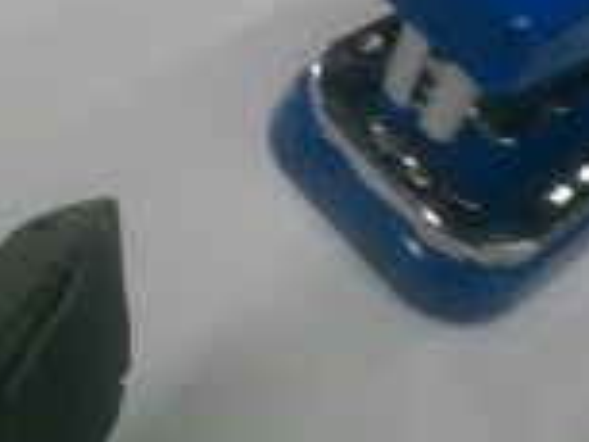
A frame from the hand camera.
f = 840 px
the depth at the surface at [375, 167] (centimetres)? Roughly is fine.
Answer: 14 centimetres.
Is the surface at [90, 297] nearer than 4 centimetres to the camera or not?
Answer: No.
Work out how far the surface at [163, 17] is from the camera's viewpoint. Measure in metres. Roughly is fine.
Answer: 0.17 metres.
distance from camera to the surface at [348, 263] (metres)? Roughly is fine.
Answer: 0.15 metres.
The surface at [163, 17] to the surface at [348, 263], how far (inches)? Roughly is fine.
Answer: 3 inches.
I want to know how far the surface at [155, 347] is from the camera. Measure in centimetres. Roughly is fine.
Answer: 13 centimetres.
